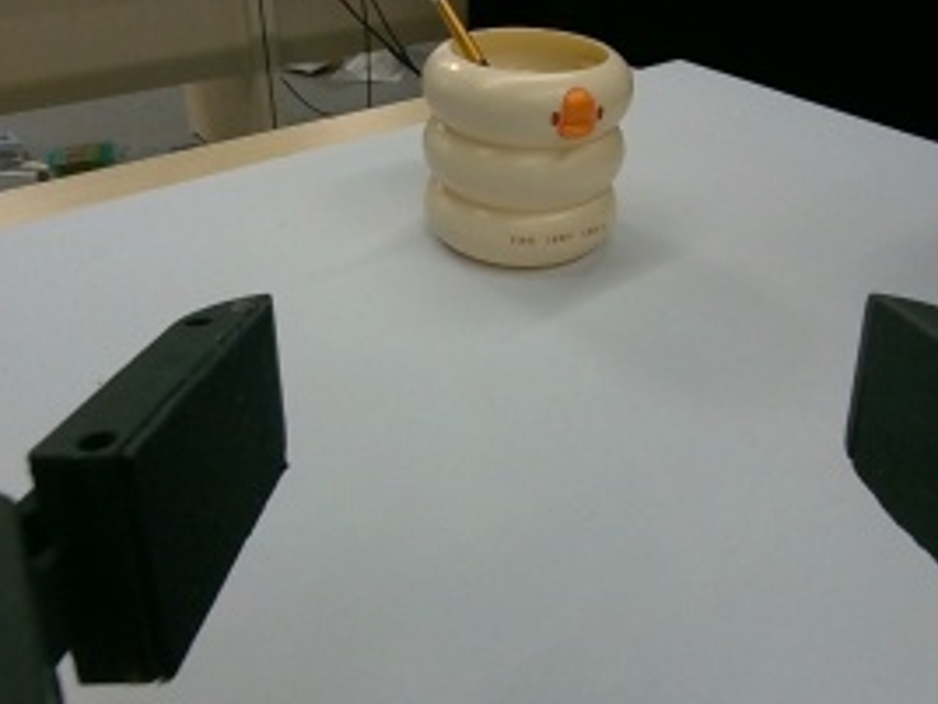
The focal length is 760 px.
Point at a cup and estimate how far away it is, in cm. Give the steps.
Position in the image: (526, 145)
Endpoints: (425, 147), (624, 147)
Span in pixels = 624 - 425 = 199 px
Real span ≈ 9.9 cm
Distance from the camera = focal length · real span / span in pixels = 760 · 9.9 / 199 = 37.8 cm
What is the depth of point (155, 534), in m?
0.07
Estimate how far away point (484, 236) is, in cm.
37.8
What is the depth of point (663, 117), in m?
0.59
